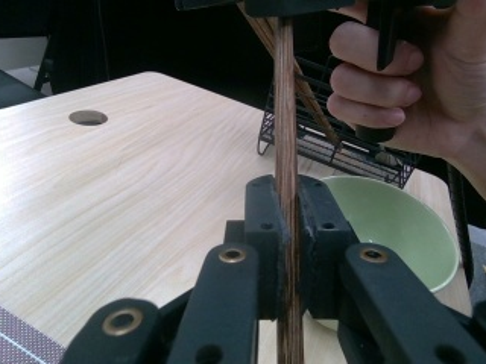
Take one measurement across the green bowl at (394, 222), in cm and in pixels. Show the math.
Physical size ≈ 11.6 cm
Edge pixels: (331, 178), (457, 268)
Apparent size = sqrt((457 - 331)^2 + (268 - 178)^2) = 155 px
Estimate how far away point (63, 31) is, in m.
0.940
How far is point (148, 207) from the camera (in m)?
0.339
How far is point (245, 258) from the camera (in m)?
0.070
